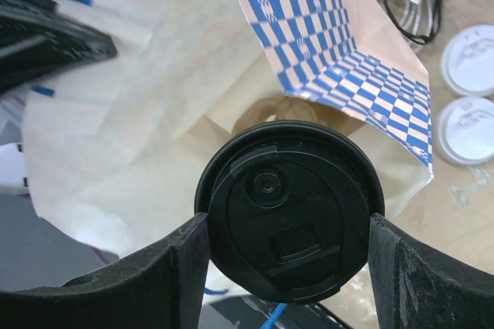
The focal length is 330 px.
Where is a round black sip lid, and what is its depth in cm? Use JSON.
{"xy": [289, 195], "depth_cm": 13.8}
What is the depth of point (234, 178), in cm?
13.6
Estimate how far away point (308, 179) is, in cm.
13.6
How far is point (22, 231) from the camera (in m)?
0.619
